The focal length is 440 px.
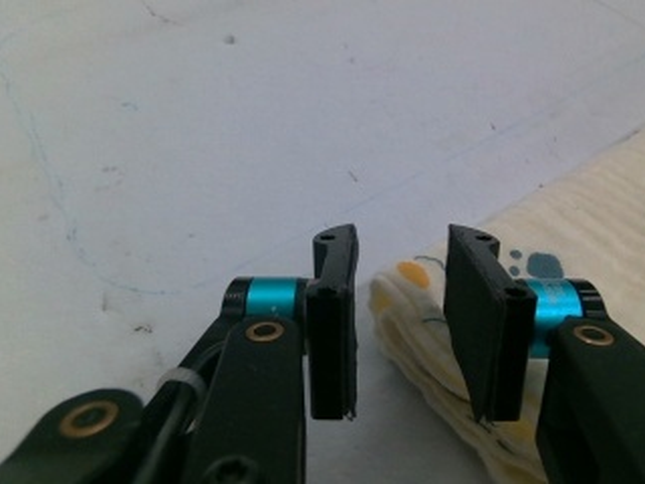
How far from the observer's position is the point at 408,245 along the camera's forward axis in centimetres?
14.4

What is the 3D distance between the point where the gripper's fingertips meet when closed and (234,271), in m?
0.054

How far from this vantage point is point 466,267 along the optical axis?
8.3 centimetres

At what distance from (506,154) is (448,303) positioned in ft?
0.323

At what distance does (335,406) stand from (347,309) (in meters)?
0.018

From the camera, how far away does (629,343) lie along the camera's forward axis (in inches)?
2.51

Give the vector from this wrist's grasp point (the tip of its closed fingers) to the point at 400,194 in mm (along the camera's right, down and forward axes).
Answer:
(9, -23, 45)

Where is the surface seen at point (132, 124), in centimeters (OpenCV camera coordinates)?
(-7.5, -4.7, 17.8)

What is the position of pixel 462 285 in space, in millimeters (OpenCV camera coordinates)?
(28, 9, 84)

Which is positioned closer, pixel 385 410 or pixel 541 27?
pixel 385 410

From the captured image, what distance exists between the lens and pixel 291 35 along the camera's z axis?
0.215m

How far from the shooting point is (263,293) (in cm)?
8.3

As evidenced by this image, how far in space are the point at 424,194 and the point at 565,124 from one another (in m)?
0.079

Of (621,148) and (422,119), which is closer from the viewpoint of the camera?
(621,148)

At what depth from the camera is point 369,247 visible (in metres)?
0.143

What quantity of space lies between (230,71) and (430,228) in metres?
0.117

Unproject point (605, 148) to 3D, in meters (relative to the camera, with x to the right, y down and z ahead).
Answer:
(0.118, -0.039, 0.171)

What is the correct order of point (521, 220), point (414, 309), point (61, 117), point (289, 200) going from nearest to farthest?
point (414, 309)
point (521, 220)
point (289, 200)
point (61, 117)

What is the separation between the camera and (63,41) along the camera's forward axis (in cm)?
21.0

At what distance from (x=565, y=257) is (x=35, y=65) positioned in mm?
225

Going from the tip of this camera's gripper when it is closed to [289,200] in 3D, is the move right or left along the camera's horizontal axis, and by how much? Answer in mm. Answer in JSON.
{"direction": "left", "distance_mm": 31}

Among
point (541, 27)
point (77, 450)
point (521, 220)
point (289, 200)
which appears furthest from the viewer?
point (541, 27)

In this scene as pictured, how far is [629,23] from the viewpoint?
0.227m

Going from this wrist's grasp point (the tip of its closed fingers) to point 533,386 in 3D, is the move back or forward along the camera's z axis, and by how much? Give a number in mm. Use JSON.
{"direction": "back", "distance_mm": 33}

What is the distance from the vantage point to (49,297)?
0.133 m

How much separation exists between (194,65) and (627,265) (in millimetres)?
187

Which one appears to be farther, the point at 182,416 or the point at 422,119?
the point at 422,119
